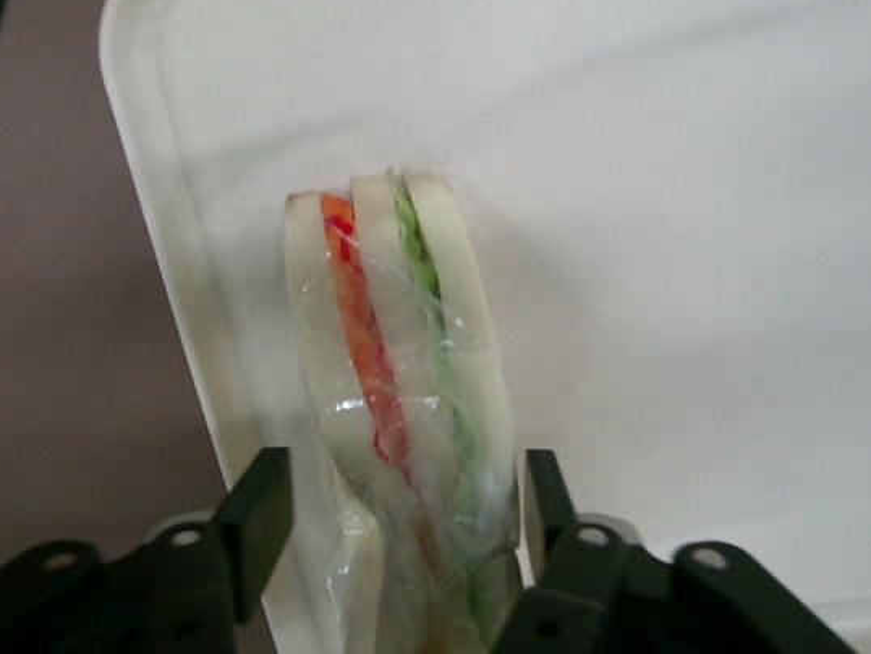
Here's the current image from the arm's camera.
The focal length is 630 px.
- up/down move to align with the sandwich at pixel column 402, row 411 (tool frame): 0.02 m up.
